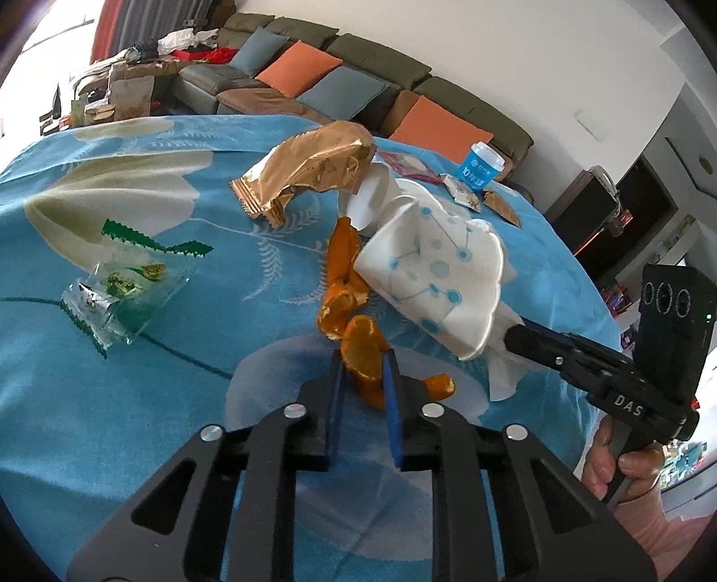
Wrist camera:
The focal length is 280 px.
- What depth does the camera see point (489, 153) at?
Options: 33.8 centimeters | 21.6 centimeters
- 33.8 centimeters
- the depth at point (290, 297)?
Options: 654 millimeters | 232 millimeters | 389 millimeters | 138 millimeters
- 138 millimeters
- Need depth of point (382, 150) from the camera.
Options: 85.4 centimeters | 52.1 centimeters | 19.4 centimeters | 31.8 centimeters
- 31.8 centimeters
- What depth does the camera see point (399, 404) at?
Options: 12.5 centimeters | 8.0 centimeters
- 8.0 centimeters
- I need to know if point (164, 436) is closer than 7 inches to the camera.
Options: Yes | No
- Yes
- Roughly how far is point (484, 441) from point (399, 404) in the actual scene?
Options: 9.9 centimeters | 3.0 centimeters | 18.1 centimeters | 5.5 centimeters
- 3.0 centimeters
